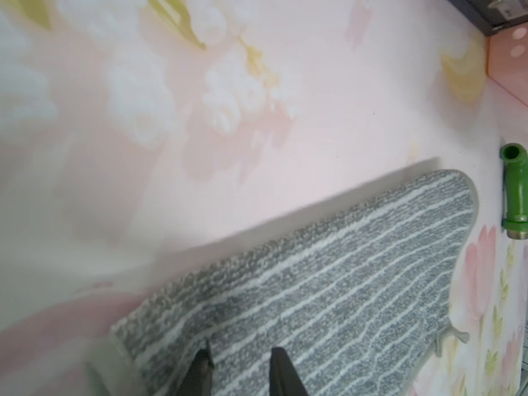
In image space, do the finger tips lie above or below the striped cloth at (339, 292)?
below
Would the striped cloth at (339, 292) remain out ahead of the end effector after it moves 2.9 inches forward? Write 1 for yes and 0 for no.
0
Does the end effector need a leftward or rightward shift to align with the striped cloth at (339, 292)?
right
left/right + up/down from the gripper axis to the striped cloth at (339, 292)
2.1 inches to the right / 0.9 inches down
